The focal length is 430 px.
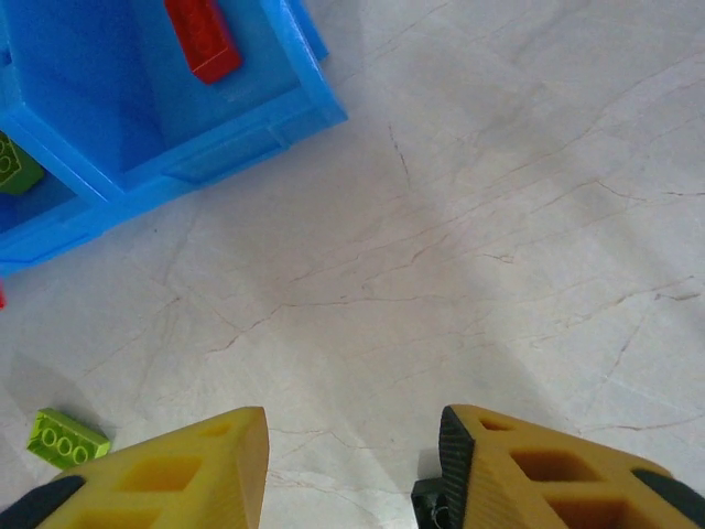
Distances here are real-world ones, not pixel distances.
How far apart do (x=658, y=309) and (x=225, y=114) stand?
0.972 ft

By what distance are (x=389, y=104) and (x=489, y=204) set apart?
0.092 metres

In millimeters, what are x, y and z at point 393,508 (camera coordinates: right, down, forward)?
(28, 146, 259)

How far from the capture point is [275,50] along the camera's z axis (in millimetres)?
301

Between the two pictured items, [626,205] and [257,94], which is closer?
[626,205]

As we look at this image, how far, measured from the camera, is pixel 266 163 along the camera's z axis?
301 millimetres

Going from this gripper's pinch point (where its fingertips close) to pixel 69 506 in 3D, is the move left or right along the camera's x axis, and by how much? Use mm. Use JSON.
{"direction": "left", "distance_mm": 38}

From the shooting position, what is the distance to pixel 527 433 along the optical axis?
0.248ft

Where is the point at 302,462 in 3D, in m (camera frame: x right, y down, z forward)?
(-0.029, 0.126, 0.277)

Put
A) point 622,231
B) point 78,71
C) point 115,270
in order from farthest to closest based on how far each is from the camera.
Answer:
point 115,270 > point 78,71 > point 622,231

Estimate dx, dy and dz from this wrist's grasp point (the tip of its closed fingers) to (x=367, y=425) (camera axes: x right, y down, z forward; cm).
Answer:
(1.1, 6.4, 17.4)

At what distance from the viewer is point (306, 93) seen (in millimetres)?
231

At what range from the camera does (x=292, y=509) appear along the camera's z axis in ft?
0.906

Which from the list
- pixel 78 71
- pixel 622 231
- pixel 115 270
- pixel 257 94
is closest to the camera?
pixel 622 231

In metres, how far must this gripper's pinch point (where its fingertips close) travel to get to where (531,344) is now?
0.183

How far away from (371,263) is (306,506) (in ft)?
0.524

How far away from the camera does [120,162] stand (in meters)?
0.267

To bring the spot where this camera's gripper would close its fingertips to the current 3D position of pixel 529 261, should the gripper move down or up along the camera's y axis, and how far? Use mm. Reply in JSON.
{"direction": "up", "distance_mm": 38}

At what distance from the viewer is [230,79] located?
0.309 m

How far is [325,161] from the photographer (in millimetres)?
288

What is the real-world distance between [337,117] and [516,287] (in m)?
0.143

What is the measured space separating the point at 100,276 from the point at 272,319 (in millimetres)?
150

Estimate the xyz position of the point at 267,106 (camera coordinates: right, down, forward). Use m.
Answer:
(-0.044, -0.088, 0.239)

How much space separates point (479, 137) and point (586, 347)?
135 millimetres

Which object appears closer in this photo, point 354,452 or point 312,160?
point 354,452

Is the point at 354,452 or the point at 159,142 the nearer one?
the point at 354,452

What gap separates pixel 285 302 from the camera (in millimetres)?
288
